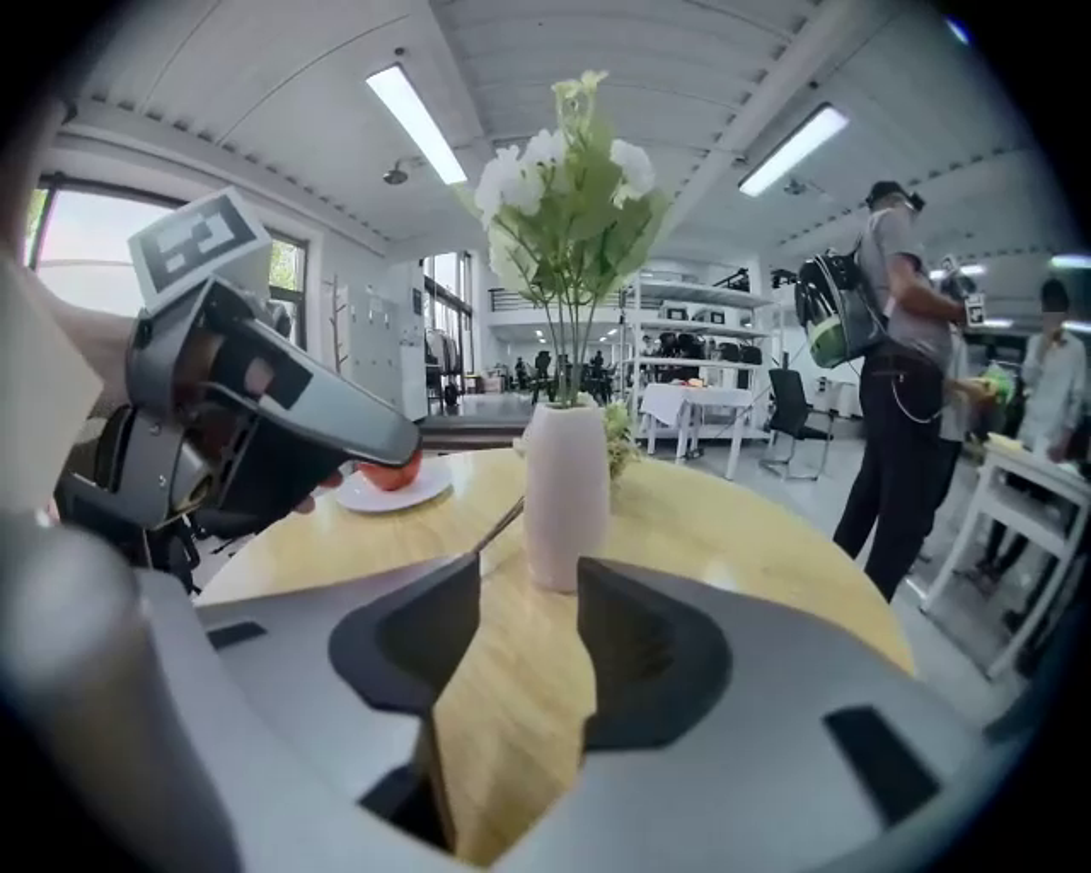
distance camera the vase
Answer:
14.3cm
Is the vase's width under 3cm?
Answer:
no
